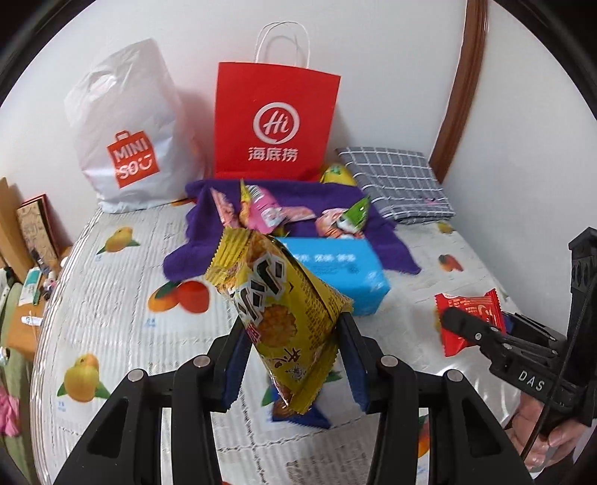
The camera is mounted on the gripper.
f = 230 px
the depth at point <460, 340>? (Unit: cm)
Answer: 14 cm
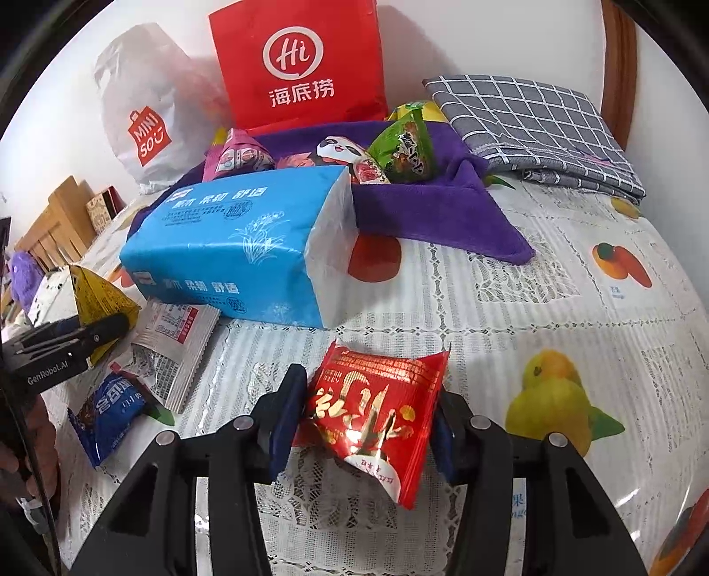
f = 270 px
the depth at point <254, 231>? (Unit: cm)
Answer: 11 cm
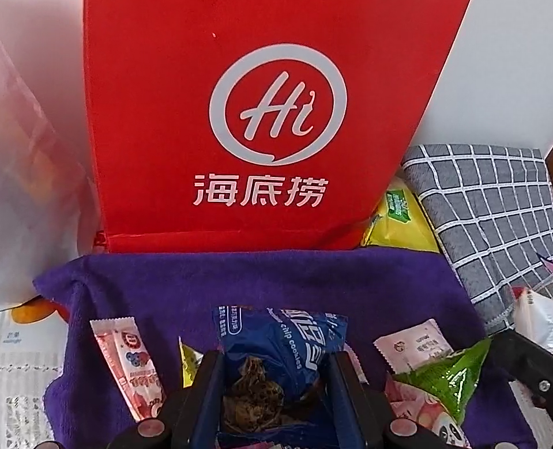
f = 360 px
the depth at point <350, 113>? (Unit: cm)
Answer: 22 cm
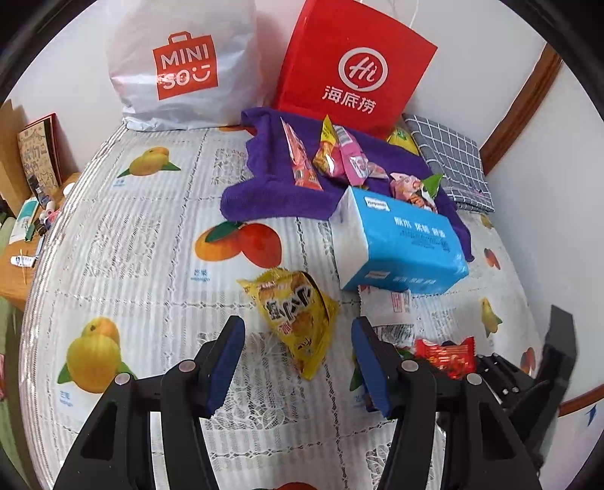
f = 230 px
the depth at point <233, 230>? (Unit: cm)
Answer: 22 cm
